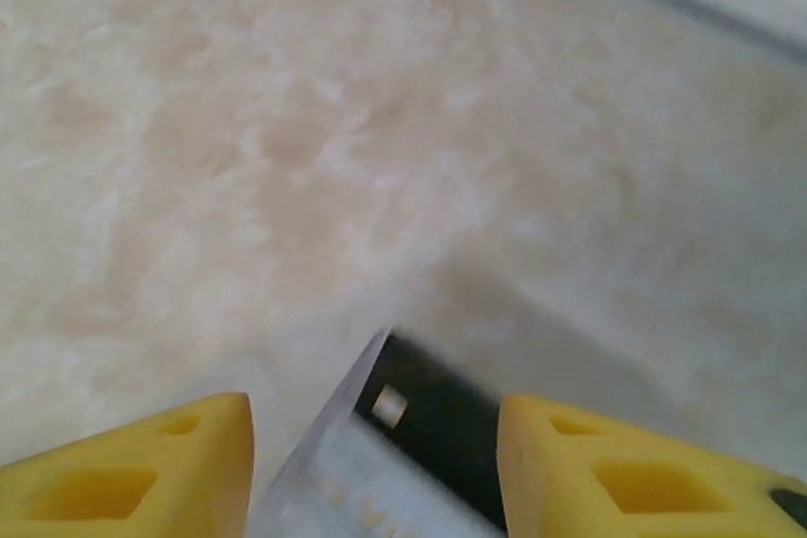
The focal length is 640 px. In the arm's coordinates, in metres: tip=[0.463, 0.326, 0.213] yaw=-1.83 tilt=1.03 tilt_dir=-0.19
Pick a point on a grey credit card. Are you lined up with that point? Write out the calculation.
Grey credit card: at (389, 482)
Spot straight below the gripper: (425, 521)
Offset right in the image ~ -0.012 m
Offset up in the image ~ 0.012 m
Image right, in the arm's axes = (cos(yaw), sin(yaw)) = (cos(-1.83), sin(-1.83)) = (-0.256, -0.967)
Image up, in the arm's axes = (-sin(yaw), cos(yaw)) = (0.967, -0.256)
Move = offset right * image right + offset up * image up = -0.012 * (-0.256, -0.967) + 0.012 * (0.967, -0.256) = (0.015, 0.009) m
New position = tip + move = (0.463, 0.326) + (0.015, 0.009) = (0.478, 0.335) m
Length of the move = sqrt(0.015**2 + 0.009**2) = 0.017 m
Lined up (within 0.02 m)? 0.017 < 0.02, so yes
